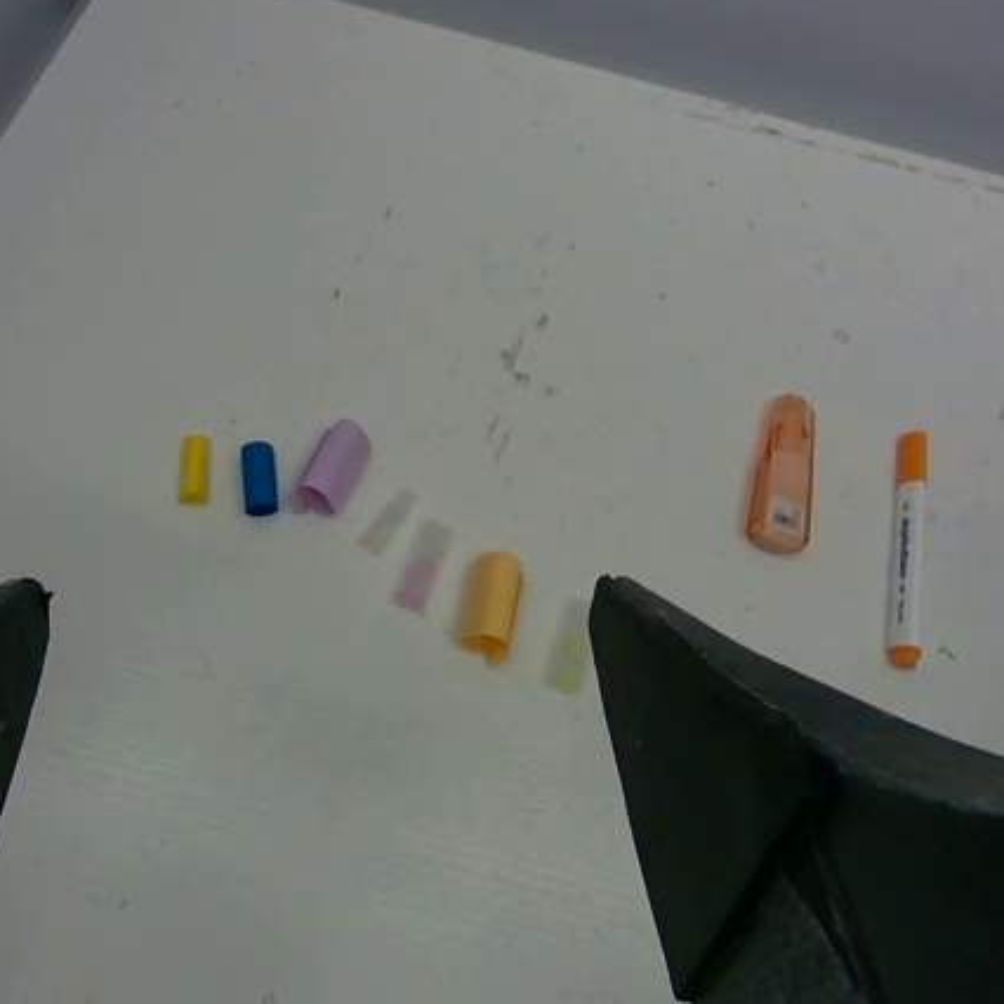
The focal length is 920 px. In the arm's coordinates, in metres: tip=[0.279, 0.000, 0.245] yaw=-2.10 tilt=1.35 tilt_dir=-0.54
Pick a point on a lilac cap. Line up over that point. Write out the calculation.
Lilac cap: at (345, 451)
Where the gripper would land: (308, 804)
Error right in the image ≈ 0.011 m
Error up in the image ≈ 0.145 m
Image right, in the arm's axes = (cos(yaw), sin(yaw)) = (cos(-2.10), sin(-2.10)) = (-0.505, -0.863)
Image up, in the arm's axes = (-sin(yaw), cos(yaw)) = (0.863, -0.505)
Move = error right × image right + error up × image up = 0.011 × (-0.505, -0.863) + 0.145 × (0.863, -0.505) = (0.120, -0.083) m
Goal = tip + move = (0.279, 0.000) + (0.120, -0.083) = (0.399, -0.083) m
Length of the move = √(0.120² + (-0.083)²) = 0.146 m
Lined up before moving (within 0.02 m)? 0.146 ≥ 0.02, so no
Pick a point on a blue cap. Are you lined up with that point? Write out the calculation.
Blue cap: at (260, 474)
Where the gripper would land: (308, 804)
Error right in the image ≈ -0.026 m
Error up in the image ≈ 0.135 m
Image right, in the arm's axes = (cos(yaw), sin(yaw)) = (cos(-2.10), sin(-2.10)) = (-0.505, -0.863)
Image up, in the arm's axes = (-sin(yaw), cos(yaw)) = (0.863, -0.505)
Move = error right × image right + error up × image up = -0.026 × (-0.505, -0.863) + 0.135 × (0.863, -0.505) = (0.130, -0.046) m
Goal = tip + move = (0.279, 0.000) + (0.130, -0.046) = (0.409, -0.046) m
Length of the move = √(0.130² + (-0.046)²) = 0.138 m
Lined up (within 0.02 m)? 0.138 ≥ 0.02, so no
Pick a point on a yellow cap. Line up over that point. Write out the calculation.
Yellow cap: at (196, 448)
Where the gripper would land: (308, 804)
Error right in the image ≈ -0.056 m
Error up in the image ≈ 0.151 m
Image right, in the arm's axes = (cos(yaw), sin(yaw)) = (cos(-2.10), sin(-2.10)) = (-0.505, -0.863)
Image up, in the arm's axes = (-sin(yaw), cos(yaw)) = (0.863, -0.505)
Move = error right × image right + error up × image up = -0.056 × (-0.505, -0.863) + 0.151 × (0.863, -0.505) = (0.159, -0.028) m
Goal = tip + move = (0.279, 0.000) + (0.159, -0.028) = (0.438, -0.028) m
Length of the move = √(0.159² + (-0.028)²) = 0.161 m
Lined up before moving (within 0.02 m)? 0.161 ≥ 0.02, so no
